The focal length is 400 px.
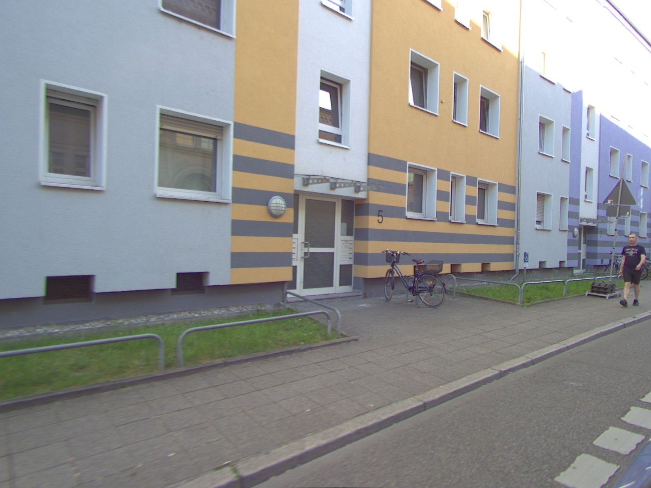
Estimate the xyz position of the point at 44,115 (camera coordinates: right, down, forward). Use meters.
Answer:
(-3.92, -1.74, 5.77)

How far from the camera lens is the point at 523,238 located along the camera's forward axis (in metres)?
14.1

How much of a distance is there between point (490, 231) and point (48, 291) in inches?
453

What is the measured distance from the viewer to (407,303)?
8.64 metres

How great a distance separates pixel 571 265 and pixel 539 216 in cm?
319

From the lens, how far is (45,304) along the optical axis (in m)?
5.66

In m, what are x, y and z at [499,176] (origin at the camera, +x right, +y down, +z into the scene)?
(5.65, -2.11, 12.94)

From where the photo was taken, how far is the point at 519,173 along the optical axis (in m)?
13.8

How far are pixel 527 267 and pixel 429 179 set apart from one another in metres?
5.12

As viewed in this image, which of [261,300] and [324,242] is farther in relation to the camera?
[324,242]

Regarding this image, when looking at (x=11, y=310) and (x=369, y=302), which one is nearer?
(x=11, y=310)

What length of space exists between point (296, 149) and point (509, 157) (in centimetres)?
867

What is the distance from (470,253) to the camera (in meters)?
12.0

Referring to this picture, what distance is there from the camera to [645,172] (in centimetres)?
2238

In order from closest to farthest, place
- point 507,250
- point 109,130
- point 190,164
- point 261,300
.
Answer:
1. point 109,130
2. point 190,164
3. point 261,300
4. point 507,250

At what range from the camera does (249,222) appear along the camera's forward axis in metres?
7.32

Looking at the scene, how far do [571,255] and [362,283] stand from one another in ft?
38.1

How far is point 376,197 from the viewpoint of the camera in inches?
371

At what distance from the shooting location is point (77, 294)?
5.98m

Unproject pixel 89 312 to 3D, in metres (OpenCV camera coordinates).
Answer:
(-3.40, 0.95, 5.94)

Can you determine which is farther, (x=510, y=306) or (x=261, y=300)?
(x=510, y=306)

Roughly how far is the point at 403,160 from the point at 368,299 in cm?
347

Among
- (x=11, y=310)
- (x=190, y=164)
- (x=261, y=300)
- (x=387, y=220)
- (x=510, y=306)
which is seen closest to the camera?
(x=11, y=310)
